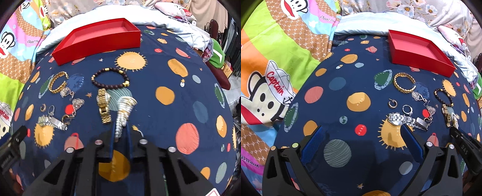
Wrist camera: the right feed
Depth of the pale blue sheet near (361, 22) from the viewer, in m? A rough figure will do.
0.45

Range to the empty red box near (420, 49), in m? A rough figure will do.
0.32

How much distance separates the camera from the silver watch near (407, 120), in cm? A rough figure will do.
15

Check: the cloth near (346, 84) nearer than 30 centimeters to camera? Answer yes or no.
Yes.

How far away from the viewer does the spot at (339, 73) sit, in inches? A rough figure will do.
9

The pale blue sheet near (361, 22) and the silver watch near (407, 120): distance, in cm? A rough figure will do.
61

